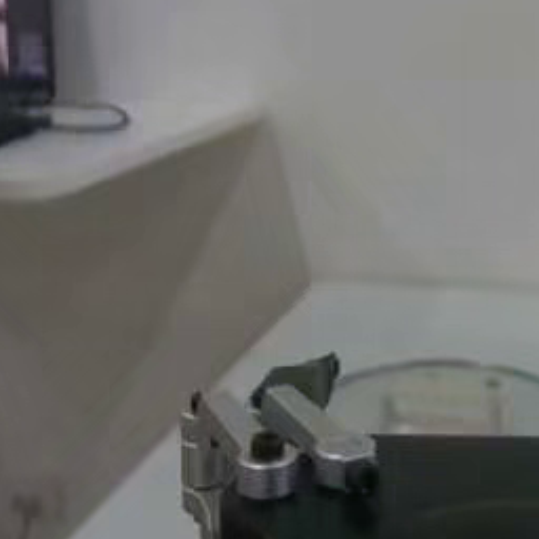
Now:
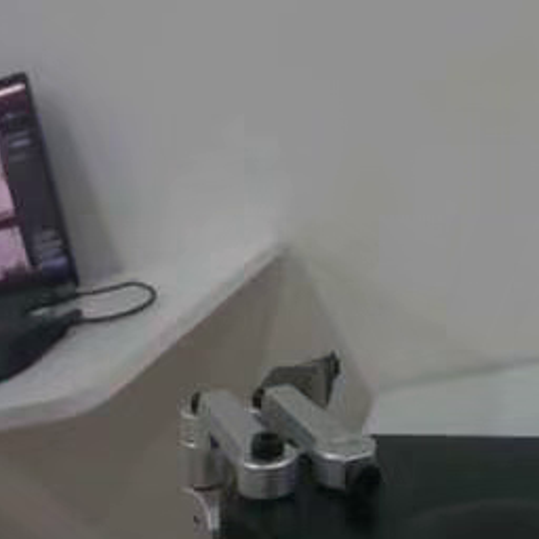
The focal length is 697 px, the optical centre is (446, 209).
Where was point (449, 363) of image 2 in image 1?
[391, 266]
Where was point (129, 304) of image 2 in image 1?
[100, 121]
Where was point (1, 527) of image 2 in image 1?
out of view
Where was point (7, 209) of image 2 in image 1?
out of view
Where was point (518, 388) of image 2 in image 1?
[450, 304]
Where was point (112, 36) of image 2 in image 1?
out of view
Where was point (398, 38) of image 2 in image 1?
out of view
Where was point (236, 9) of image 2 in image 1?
out of view
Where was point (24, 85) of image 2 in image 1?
out of view
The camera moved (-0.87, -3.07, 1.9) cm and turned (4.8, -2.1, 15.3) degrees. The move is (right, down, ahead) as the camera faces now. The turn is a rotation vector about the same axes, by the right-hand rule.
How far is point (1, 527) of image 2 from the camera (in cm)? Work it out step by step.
Same point in image 1: out of view, so can't triangulate
Depth by eye ~ 95.4 cm
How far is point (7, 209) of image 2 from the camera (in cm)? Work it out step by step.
Same point in image 1: out of view, so can't triangulate
Depth by eye ~ 81.7 cm
